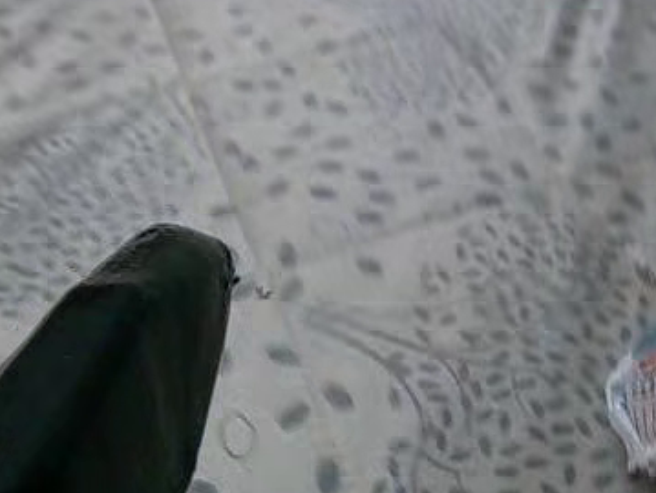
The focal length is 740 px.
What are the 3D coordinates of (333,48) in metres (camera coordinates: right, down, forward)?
(0.002, -0.076, 0.284)

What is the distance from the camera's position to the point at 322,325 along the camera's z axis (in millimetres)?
198

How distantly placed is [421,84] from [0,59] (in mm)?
160

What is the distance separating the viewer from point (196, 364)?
92 millimetres

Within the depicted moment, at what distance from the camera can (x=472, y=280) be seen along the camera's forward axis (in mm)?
204

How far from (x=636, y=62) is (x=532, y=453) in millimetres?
166

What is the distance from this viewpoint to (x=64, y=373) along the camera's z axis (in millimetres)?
67

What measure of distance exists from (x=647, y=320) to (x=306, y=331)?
9.0 cm

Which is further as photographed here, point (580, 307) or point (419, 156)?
point (419, 156)

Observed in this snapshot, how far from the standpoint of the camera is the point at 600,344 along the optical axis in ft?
0.61

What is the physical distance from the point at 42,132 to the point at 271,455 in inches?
5.86

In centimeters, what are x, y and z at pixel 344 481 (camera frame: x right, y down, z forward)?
(0.4, 5.2, 17.0)

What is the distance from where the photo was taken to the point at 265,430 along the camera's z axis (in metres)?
0.18

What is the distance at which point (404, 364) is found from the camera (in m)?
0.19

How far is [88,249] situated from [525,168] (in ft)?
0.44

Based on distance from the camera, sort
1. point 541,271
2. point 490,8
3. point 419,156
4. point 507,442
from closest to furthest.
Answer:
point 507,442
point 541,271
point 419,156
point 490,8

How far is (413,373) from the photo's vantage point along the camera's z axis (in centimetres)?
18.6

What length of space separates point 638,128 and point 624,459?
122mm

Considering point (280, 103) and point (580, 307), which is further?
point (280, 103)

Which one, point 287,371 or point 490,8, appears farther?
point 490,8

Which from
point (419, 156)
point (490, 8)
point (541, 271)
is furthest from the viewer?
point (490, 8)

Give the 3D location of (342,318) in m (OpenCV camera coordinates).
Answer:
(0.004, 0.019, 0.199)

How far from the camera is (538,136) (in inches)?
9.48
